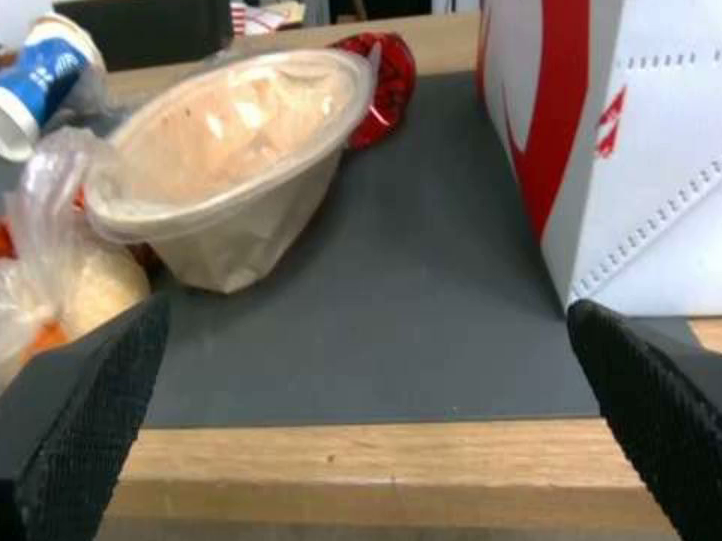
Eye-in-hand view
[request] Which lies at a shorter distance from the camera: the point at 38,70 or the point at 279,368?
[reply] The point at 279,368.
[request] Tell me the distance from the viewpoint to the point at 294,500.
[reply] 19.8 centimetres.
[request] Let me know the depth of the point at 0,234.
[reply] 30.4 centimetres.
[request] what is distance of the point at 313,170 to the camera
[reply] 27.5 centimetres.
[request] Compute the depth of the point at 205,375 in camera coordinates.
[reply] 24.4 centimetres.
